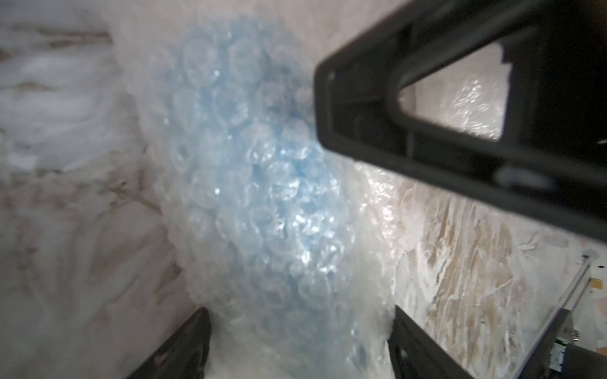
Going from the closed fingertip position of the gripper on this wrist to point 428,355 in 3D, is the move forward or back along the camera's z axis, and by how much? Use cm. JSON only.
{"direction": "back", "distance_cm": 3.1}

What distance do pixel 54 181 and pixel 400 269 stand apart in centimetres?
19.7

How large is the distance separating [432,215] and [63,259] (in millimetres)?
230

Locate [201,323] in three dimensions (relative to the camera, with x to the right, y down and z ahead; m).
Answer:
(-0.040, 0.049, 0.085)

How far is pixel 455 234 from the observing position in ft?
0.680

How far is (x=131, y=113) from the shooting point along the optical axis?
0.281 feet

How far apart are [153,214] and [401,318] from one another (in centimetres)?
10.7

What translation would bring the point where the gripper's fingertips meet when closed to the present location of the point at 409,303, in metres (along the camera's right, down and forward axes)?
(0.086, 0.032, 0.073)

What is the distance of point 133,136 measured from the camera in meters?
0.086

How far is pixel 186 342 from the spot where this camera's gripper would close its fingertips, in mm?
45

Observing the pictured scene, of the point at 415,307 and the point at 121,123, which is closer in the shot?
the point at 121,123

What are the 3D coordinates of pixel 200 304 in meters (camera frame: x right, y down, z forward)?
(-0.045, 0.047, 0.094)

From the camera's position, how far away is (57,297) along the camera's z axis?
0.244 feet

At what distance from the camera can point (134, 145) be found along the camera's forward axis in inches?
3.39

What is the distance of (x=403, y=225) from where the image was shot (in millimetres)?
168

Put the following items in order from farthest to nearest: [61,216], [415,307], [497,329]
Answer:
[497,329] → [415,307] → [61,216]

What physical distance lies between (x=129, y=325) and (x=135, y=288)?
1.3 centimetres

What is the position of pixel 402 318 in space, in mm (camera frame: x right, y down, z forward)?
(39, 45, 81)

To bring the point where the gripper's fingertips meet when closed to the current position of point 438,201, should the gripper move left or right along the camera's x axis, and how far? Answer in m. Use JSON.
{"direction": "right", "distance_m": 0.126}

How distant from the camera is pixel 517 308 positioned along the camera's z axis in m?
0.275

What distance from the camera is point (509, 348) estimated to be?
259 millimetres

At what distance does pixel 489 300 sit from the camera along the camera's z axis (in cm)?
23.6

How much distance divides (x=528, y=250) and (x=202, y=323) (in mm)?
424

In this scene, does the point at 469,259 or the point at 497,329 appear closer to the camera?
the point at 469,259

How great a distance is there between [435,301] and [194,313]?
0.635 ft

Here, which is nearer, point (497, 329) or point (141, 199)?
point (141, 199)

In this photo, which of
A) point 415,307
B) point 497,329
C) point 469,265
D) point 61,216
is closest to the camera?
point 61,216
